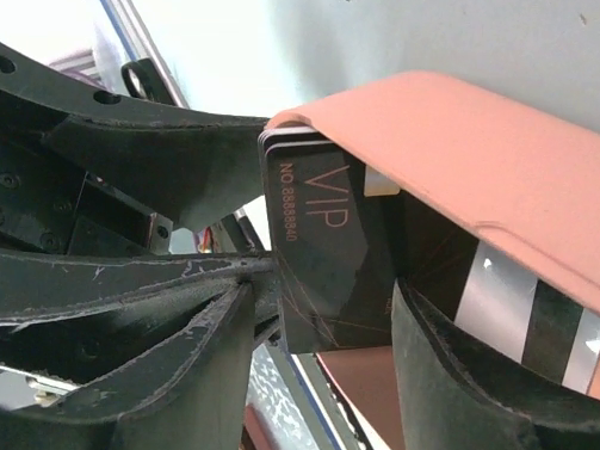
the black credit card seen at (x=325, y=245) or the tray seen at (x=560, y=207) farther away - The black credit card.
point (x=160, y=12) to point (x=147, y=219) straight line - 18 centimetres.
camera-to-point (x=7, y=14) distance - 58 centimetres.
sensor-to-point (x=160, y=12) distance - 34 centimetres.
